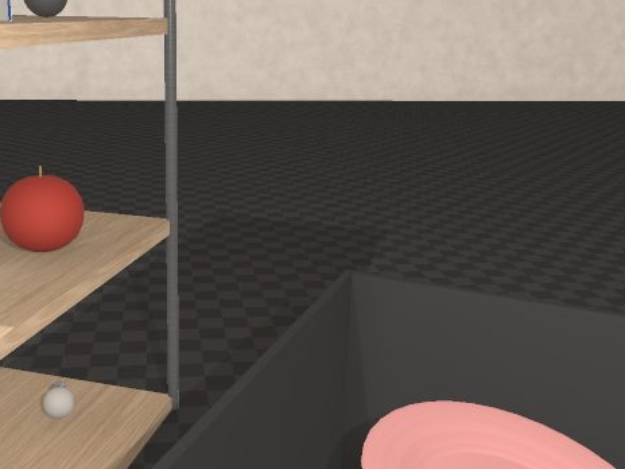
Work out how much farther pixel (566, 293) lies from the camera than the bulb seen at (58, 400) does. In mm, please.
Approximately 528 mm.
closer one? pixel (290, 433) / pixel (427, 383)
Pixel (290, 433).
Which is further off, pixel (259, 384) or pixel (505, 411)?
Pixel (505, 411).
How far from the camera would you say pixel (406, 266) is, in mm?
Approximately 1458 mm.
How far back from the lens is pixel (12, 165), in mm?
Approximately 2180 mm.
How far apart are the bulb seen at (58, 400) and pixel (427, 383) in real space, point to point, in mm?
Approximately 399 mm.
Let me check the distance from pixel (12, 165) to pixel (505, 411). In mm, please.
Approximately 1849 mm.
